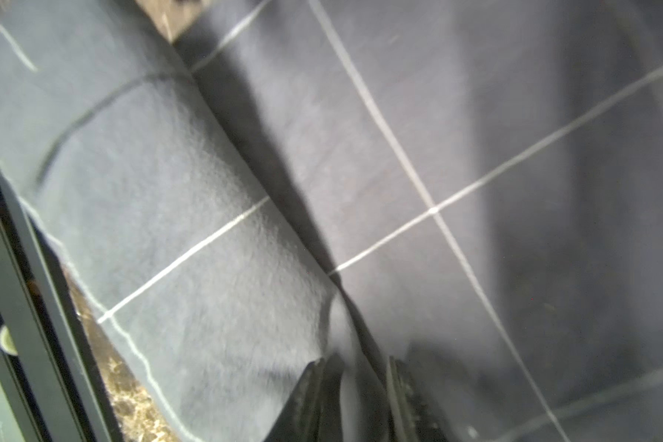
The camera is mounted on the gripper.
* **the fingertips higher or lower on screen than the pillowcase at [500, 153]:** lower
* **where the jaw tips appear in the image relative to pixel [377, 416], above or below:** above
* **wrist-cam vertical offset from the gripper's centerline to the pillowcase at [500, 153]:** up by 6.9 cm
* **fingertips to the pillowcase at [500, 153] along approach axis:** 3.1 cm
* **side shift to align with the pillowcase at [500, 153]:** right by 5.4 cm
